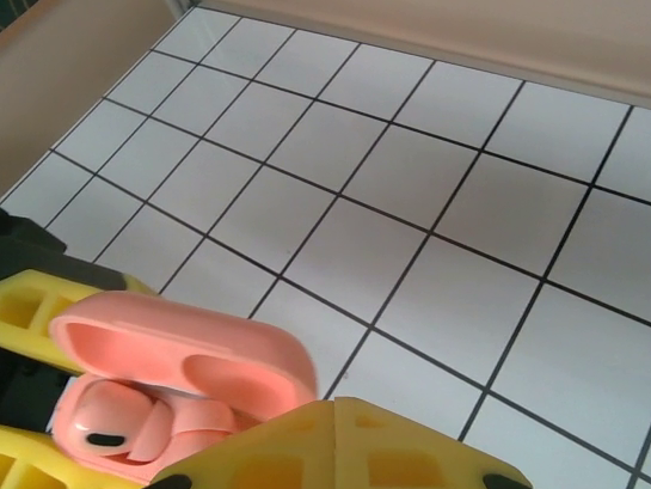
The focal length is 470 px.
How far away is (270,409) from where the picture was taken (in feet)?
0.328

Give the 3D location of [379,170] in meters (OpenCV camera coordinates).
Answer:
(0.053, -0.073, 0.466)

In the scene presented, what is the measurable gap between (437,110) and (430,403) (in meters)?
0.293

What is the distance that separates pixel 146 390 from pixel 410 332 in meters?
0.293

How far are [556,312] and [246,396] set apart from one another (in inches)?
12.62

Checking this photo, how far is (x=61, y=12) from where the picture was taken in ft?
2.072

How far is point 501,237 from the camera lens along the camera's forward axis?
398mm

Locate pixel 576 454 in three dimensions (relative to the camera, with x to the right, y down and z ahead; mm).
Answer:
(165, 139, 307)

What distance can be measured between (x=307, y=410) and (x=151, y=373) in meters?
0.040

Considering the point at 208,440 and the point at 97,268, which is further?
the point at 97,268

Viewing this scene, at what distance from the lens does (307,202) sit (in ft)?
1.539

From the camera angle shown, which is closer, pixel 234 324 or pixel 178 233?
pixel 234 324

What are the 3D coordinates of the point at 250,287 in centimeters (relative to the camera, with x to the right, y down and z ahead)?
(-6.9, 4.0, 43.5)

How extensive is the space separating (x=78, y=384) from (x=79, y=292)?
0.023m

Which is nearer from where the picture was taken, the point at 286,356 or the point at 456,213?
the point at 286,356

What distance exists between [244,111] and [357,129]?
0.487 feet

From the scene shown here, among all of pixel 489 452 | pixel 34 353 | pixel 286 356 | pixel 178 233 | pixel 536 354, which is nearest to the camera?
pixel 286 356

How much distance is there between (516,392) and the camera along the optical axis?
0.334m

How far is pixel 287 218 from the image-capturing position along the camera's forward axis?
0.465m

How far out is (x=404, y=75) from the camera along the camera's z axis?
523 millimetres

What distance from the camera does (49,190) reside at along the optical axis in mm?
580

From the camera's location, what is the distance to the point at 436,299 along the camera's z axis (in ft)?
1.263

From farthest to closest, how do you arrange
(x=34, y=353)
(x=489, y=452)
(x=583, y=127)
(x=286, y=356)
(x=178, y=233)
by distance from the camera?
(x=178, y=233) → (x=583, y=127) → (x=489, y=452) → (x=34, y=353) → (x=286, y=356)
